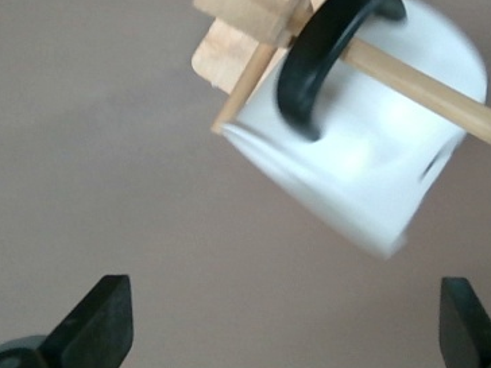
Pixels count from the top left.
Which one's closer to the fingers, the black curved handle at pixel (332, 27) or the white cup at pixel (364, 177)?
the white cup
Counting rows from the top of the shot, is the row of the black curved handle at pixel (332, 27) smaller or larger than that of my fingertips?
smaller
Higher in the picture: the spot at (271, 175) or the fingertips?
the spot at (271, 175)
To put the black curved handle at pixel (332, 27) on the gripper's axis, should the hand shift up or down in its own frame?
up
